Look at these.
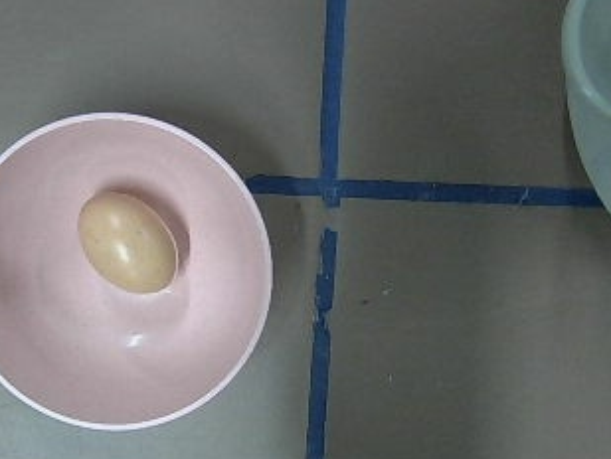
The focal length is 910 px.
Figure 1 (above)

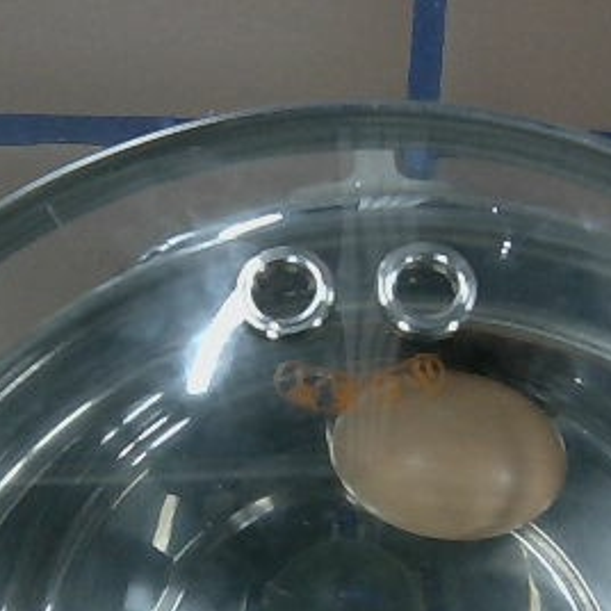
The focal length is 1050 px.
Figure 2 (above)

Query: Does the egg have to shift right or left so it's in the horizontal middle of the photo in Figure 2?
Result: left
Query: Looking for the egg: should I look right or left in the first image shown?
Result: left
